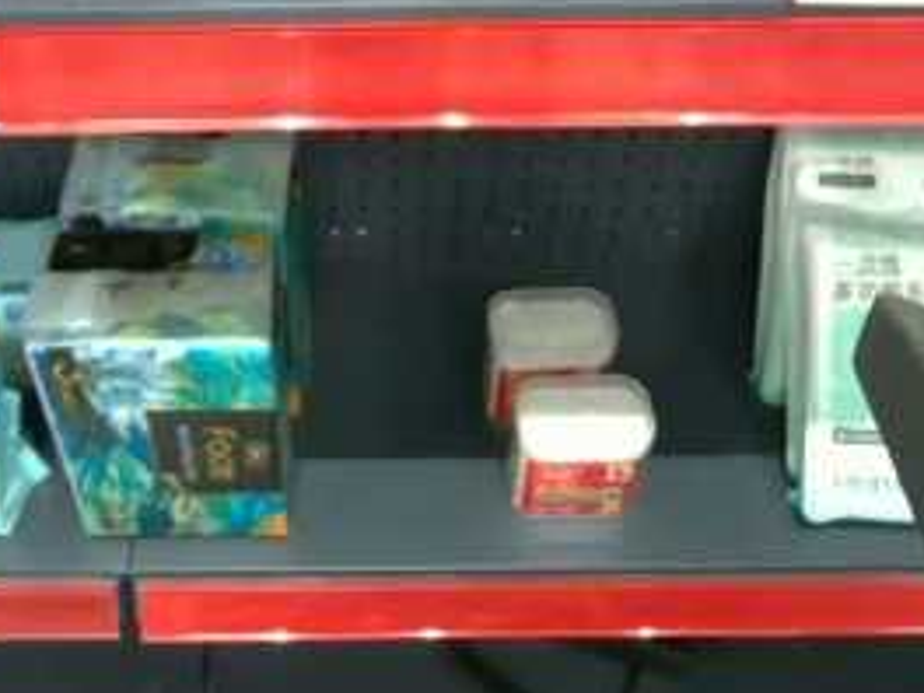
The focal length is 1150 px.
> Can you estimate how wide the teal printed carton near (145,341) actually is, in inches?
5.0 inches.
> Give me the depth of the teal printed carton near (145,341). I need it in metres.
0.594 metres.
